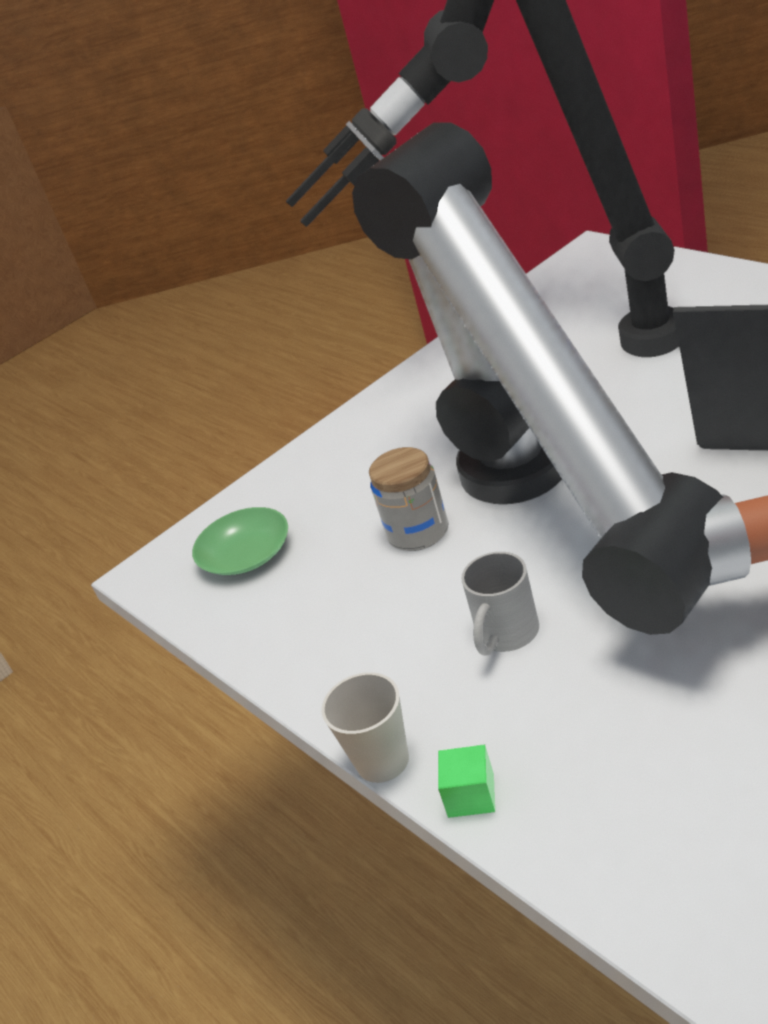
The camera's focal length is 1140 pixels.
- true distance the point at (104, 178) to the mug seen at (502, 611): 2.93 metres
- nearer the camera, the jar seen at (408, 499) or the point at (204, 488): the jar seen at (408, 499)
- the cup seen at (364, 710) z distance from camera: 1.11 metres
- the point at (149, 311) depth estimate: 3.78 metres
- the cube seen at (466, 781) depth value: 1.01 metres
- depth at the mug seen at (502, 611): 1.15 metres
